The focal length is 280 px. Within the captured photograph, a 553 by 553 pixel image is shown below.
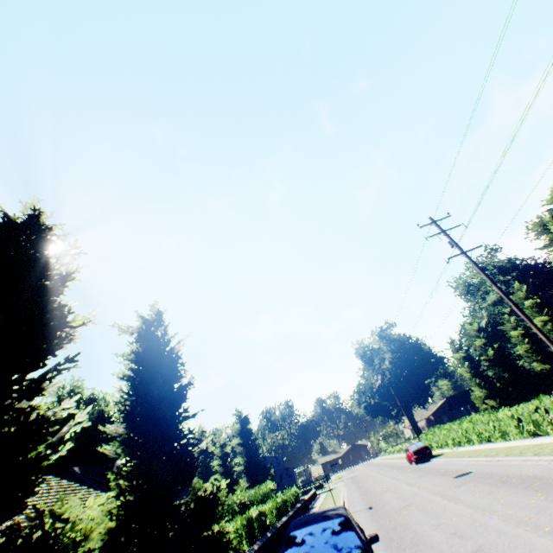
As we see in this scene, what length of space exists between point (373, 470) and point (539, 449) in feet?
114

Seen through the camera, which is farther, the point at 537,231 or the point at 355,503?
the point at 537,231

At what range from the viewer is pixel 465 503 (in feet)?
31.8

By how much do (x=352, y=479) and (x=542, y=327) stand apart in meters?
37.1

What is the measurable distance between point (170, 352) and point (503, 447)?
20662 millimetres

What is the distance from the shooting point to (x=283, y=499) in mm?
20125

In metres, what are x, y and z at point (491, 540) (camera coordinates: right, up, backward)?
(4.93, -6.06, -6.34)

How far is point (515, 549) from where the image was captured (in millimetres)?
5605

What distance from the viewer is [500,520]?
7.18 meters

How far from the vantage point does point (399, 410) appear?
179ft

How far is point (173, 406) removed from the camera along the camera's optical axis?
10.2 m

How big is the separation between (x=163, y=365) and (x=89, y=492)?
5.24 metres

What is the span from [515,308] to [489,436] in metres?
15.8

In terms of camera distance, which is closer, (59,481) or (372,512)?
(59,481)

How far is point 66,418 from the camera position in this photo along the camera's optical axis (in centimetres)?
4838

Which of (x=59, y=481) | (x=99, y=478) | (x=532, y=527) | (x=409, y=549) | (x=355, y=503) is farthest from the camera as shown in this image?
(x=99, y=478)

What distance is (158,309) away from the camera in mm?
13242

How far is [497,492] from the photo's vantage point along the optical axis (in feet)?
31.0

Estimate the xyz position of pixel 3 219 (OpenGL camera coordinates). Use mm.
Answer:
(-6774, 1428, -6871)

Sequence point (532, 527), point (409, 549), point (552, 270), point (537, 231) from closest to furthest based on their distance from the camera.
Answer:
point (532, 527)
point (409, 549)
point (552, 270)
point (537, 231)

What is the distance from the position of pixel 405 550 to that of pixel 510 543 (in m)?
2.96

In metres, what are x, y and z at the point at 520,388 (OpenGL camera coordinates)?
(34.93, -16.01, -39.56)

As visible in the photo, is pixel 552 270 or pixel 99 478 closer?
pixel 99 478
